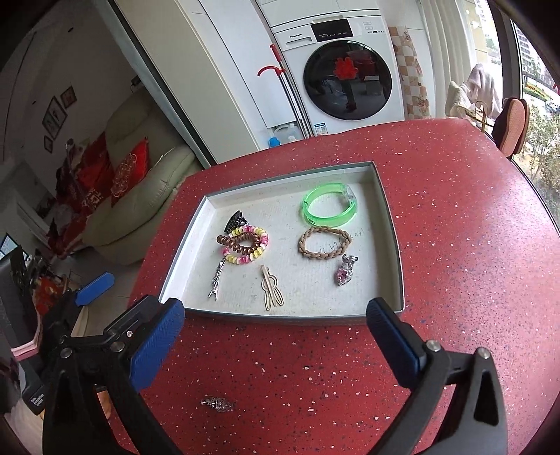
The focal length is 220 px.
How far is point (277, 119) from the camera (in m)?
1.18
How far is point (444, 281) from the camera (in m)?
0.17
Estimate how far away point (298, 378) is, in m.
0.18
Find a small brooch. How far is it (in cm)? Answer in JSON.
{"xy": [217, 403], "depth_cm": 17.7}
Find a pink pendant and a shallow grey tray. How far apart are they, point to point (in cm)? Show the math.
Pink pendant: pixel (346, 270), depth ~ 21.3 cm
Shallow grey tray: pixel (388, 225), depth ~ 20.8 cm
Offset across the image ~ 6.8 cm
Depth offset = 21.3 - 20.8 = 0.5 cm
Total distance = sqrt(offset across the image**2 + depth offset**2) = sqrt(6.8**2 + 0.5**2) = 6.8 cm
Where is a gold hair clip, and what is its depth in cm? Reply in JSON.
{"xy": [271, 292], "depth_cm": 24.1}
